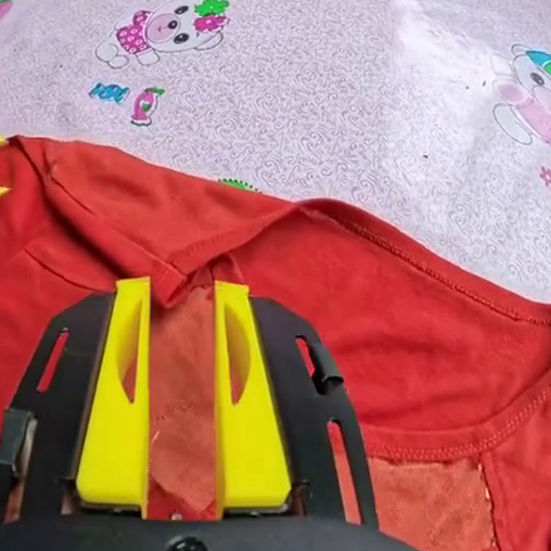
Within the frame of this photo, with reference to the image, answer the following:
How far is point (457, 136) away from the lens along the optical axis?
0.305 meters

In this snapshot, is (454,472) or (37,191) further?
(37,191)

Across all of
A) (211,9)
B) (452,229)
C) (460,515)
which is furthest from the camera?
(211,9)

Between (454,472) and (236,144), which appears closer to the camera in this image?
(454,472)

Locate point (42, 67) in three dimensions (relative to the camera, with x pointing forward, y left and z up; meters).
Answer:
(0.390, 0.327, 0.319)

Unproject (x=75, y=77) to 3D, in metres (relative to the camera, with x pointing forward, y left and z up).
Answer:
(0.372, 0.249, 0.269)

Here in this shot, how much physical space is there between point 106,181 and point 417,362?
30.9cm

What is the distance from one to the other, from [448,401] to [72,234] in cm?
35.2

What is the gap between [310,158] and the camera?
12.07 inches

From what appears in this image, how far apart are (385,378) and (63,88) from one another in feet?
1.611

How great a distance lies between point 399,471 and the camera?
0.229m

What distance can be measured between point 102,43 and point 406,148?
1.356ft

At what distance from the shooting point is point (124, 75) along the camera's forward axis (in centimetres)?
36.1

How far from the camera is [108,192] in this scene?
11.77 inches

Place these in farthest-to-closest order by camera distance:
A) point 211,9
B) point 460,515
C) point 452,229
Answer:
point 211,9, point 452,229, point 460,515

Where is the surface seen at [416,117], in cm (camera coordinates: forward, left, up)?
(31.3, -14.0, 14.7)

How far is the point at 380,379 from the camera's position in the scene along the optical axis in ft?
0.814

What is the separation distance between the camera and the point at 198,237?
0.279 metres

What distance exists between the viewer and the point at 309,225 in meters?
0.282

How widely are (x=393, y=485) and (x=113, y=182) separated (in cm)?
34.5

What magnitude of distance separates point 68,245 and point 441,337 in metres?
0.330

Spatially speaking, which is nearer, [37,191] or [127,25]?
[37,191]

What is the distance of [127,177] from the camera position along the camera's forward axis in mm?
299
